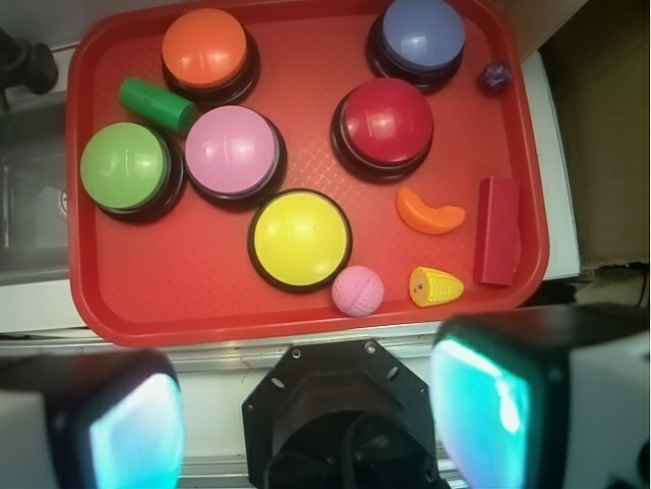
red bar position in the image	(x=496, y=230)
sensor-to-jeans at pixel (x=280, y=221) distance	Not in this picture.
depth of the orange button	10 inches.
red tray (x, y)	(x=192, y=294)
